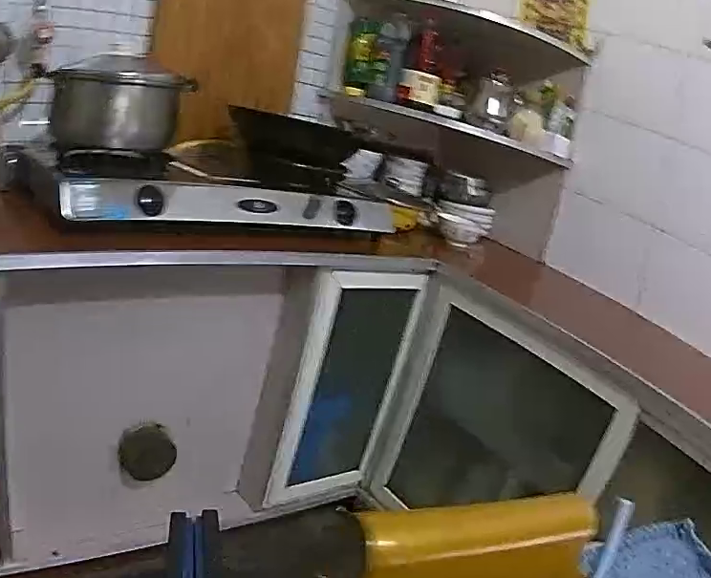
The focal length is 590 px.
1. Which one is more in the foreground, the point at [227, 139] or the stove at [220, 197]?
The stove at [220, 197], by the look of it.
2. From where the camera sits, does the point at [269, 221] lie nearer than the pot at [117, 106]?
No.
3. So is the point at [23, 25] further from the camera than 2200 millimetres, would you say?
No.
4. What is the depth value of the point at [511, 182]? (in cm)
Looks like 177 centimetres.
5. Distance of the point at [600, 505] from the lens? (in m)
About 1.00 metres.
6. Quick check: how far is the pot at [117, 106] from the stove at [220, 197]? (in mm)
roughly 240 millimetres
